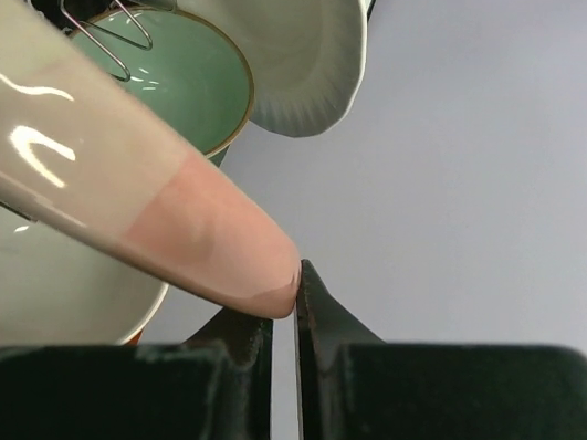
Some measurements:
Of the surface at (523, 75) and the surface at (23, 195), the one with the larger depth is the surface at (523, 75).
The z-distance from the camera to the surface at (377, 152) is 435 mm.
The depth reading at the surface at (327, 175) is 443 mm.
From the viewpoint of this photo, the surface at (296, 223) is 443 mm away.
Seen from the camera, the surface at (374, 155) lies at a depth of 435 mm.
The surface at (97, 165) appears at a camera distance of 67 mm.
